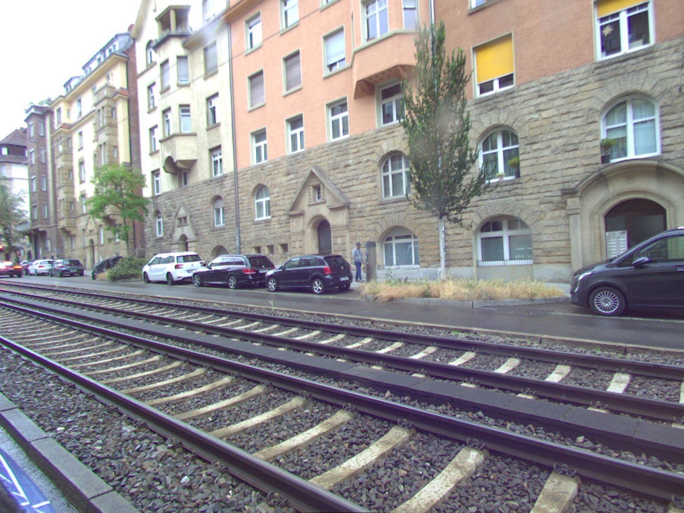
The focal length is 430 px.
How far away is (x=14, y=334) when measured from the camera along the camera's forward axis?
9621 mm

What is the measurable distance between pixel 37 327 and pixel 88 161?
126 feet

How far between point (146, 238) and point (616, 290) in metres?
33.4

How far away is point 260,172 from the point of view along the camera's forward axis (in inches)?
973

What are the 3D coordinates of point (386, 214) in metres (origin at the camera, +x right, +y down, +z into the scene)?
(1.99, -1.80, 18.94)

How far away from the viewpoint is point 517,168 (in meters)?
15.3

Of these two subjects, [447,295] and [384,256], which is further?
[384,256]

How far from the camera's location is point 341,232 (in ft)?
66.9

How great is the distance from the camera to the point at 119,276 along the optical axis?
1054 inches

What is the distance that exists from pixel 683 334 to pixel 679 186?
5.91 metres

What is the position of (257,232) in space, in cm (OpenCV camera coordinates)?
(-492, -136, 2498)

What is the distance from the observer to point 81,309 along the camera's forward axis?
13530 mm

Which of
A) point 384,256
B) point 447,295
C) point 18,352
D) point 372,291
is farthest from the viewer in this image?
point 384,256

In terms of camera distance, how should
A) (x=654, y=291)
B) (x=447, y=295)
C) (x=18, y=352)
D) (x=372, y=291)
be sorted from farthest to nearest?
1. (x=372, y=291)
2. (x=447, y=295)
3. (x=654, y=291)
4. (x=18, y=352)

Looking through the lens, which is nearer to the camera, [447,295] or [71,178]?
[447,295]

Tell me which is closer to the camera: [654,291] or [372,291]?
[654,291]

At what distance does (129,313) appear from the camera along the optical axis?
12.8 m

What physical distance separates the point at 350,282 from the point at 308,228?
6913 millimetres

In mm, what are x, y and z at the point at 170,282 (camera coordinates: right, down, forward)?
(-8973, 1302, 22358)

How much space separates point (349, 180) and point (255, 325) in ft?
39.0

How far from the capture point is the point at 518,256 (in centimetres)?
1584

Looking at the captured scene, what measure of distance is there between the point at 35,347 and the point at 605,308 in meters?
11.7

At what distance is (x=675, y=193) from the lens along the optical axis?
482 inches
